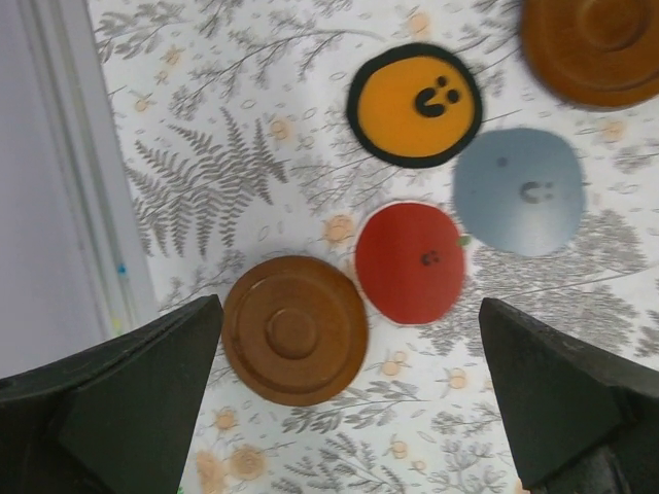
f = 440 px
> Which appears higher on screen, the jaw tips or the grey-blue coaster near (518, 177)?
The grey-blue coaster near (518, 177) is higher in the frame.
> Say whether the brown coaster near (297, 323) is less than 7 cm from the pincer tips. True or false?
False.
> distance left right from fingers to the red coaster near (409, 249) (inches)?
Just about 1.5 in to the right.
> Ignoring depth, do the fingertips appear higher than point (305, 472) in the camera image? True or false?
True.
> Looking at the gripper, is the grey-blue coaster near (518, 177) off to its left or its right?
Right, that's it.
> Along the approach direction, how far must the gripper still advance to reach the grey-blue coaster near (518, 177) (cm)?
The grey-blue coaster near (518, 177) is 14.4 cm ahead.
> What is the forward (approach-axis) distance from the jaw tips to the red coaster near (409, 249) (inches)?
The red coaster near (409, 249) is 4.6 in ahead.
